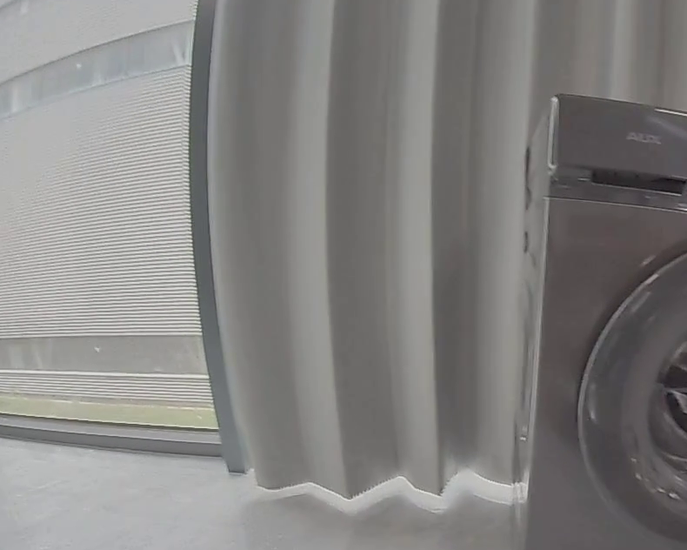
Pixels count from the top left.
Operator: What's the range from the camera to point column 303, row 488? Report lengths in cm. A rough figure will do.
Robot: It's 115 centimeters away.
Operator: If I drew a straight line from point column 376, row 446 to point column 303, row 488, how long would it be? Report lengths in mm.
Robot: About 254 millimeters, straight-line.
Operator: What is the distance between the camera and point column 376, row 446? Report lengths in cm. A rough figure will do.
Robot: 108 centimeters.
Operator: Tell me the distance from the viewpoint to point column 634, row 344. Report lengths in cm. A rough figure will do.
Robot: Roughly 45 centimeters.
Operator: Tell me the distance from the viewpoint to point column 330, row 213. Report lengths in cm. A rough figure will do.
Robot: About 97 centimeters from the camera.
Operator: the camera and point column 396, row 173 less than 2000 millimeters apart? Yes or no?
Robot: yes
